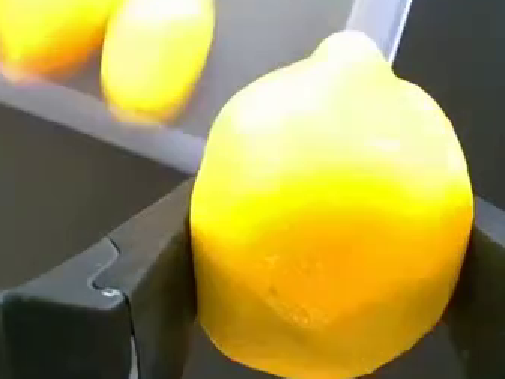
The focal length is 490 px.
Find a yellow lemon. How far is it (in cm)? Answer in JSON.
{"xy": [329, 227], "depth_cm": 7.6}
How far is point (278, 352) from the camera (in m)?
0.084
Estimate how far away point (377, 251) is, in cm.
7.7
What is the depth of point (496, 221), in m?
0.082
